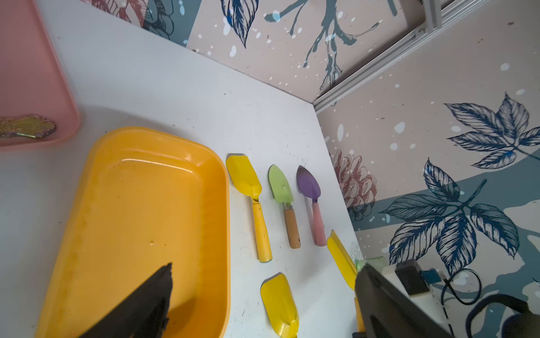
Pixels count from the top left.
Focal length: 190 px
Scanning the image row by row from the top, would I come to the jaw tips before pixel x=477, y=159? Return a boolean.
False
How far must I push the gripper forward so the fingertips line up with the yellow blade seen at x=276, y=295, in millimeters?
147 mm
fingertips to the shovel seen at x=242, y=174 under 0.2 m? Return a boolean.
False
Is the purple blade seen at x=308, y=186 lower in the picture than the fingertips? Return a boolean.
False
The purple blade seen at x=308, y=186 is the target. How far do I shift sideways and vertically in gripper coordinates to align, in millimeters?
Right 116 mm, down 198 mm
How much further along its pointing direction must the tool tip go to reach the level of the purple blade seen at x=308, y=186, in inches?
15 in
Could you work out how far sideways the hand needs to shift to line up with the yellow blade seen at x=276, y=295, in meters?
Right 0.02 m
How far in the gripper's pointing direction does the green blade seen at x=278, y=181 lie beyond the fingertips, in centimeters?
34 cm
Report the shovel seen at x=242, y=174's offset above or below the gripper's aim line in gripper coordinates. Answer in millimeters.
Down 96 mm
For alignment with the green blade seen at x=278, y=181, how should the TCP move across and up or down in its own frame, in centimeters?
Right 3 cm, down 15 cm
